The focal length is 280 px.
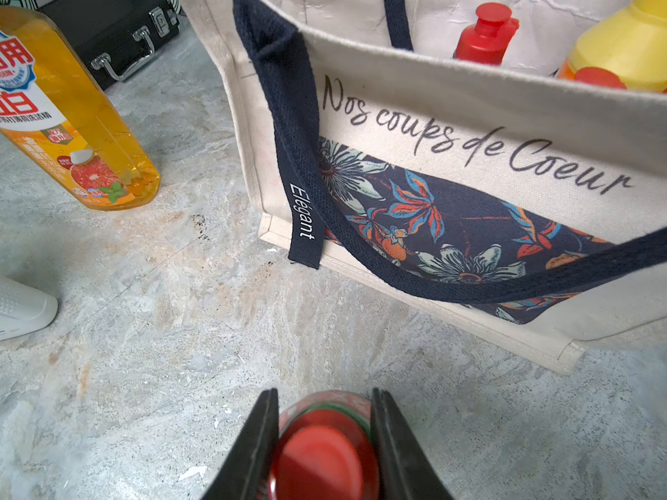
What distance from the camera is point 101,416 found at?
250 millimetres

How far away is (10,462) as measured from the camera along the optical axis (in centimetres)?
23.1

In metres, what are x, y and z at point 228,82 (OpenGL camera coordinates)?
(-0.073, 0.108, -0.190)

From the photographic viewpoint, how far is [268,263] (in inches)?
13.01

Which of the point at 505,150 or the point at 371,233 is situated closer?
the point at 505,150

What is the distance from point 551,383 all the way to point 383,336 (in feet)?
0.53

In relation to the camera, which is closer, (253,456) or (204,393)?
(253,456)

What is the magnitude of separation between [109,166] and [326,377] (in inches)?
12.77

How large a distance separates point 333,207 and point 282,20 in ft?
0.35

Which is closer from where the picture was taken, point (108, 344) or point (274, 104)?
point (274, 104)

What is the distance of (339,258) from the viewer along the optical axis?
1.044 ft

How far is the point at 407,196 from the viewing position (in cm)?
20.5

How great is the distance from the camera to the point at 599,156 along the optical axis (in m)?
0.13

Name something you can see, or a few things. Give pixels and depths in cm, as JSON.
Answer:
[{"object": "bag", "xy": [478, 108], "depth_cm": 13.1}]

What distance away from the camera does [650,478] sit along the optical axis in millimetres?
243

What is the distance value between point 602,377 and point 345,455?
337 millimetres

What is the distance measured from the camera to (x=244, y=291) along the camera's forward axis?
1.028ft

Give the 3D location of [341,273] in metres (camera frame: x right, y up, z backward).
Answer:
(0.009, -0.025, -0.323)
